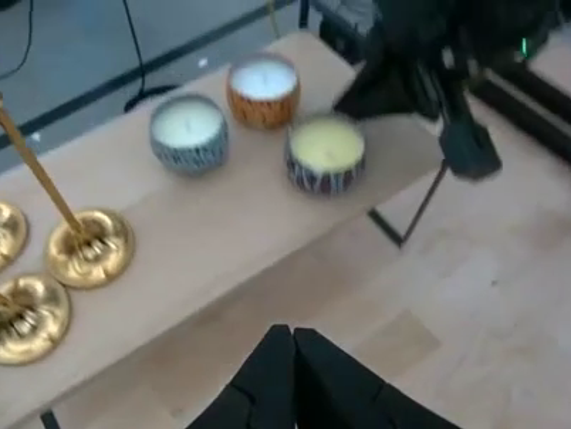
The patterned blue-and-white candle tin located at (189, 127) is roughly 6 cm across.
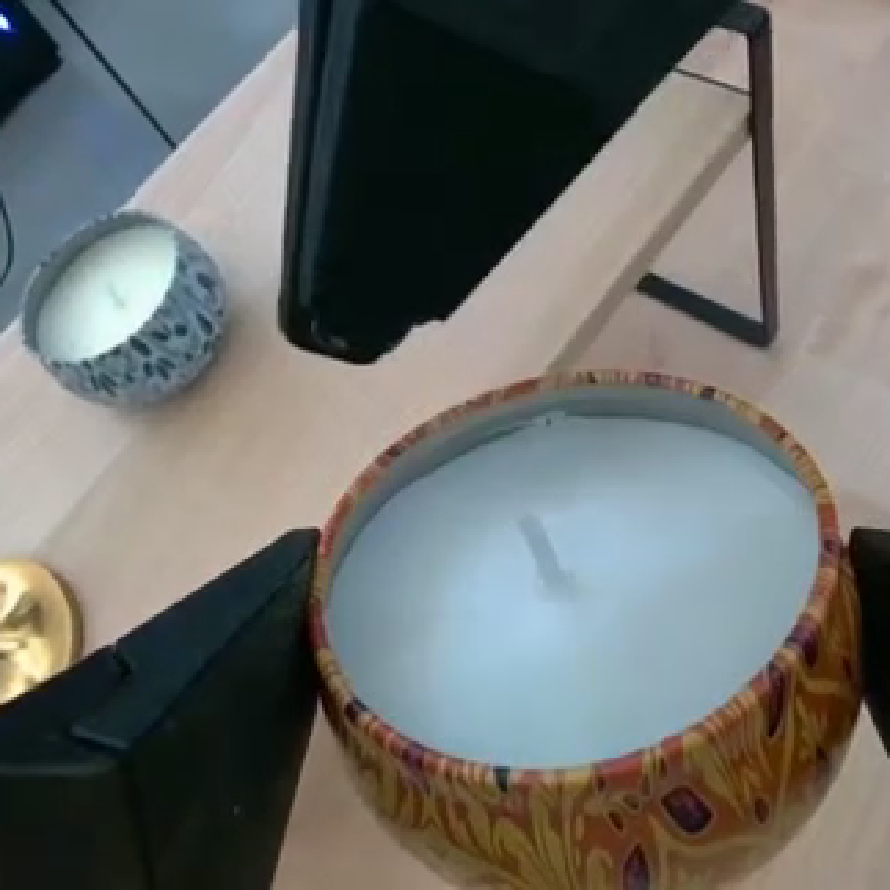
The grey-patterned candle tin located at (152, 365) is roughly 6 cm across.
